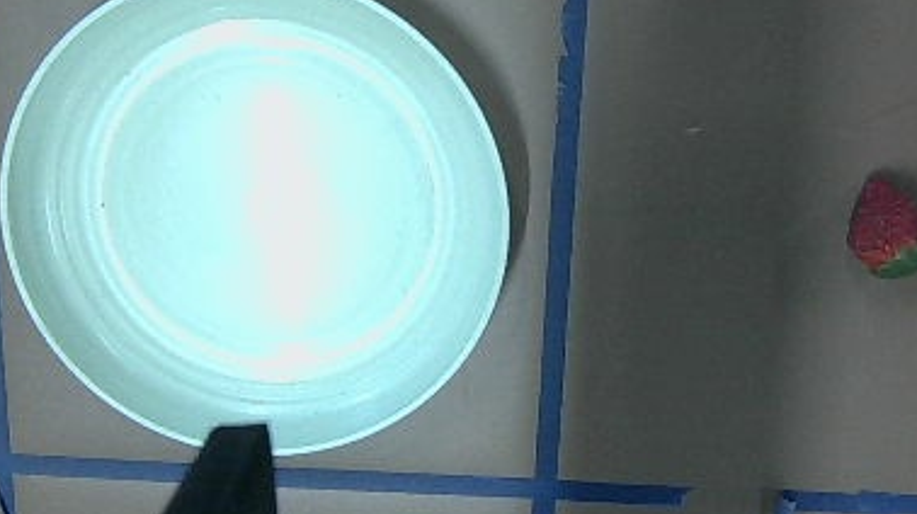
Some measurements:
**Question:** Reading the photo right to left like a line of Arabic text, do you come to the plate at column 255, row 219 before or after the photo's centre? Answer in JSON.
**Answer:** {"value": "after"}

**Question:** Swiping the strawberry at column 891, row 229 away from the gripper: right or left, from the camera's view? Answer in JSON.
**Answer:** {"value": "right"}

